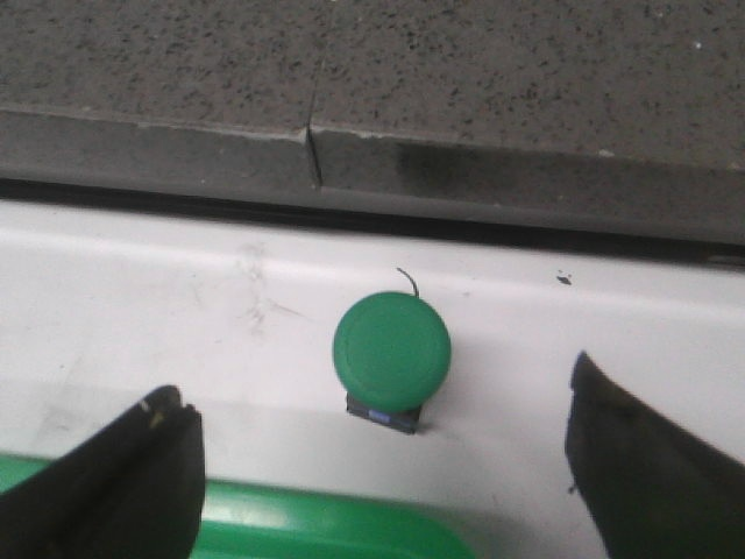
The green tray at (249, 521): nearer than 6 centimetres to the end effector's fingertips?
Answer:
no
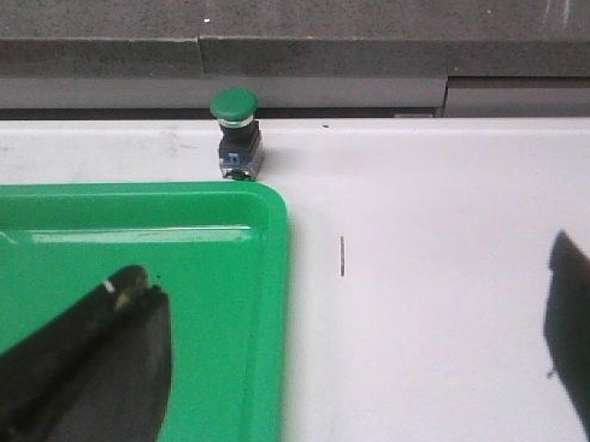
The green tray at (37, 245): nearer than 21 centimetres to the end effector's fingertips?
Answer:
no
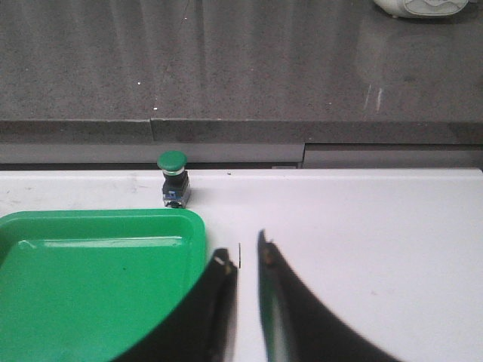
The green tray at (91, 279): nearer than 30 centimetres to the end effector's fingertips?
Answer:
no
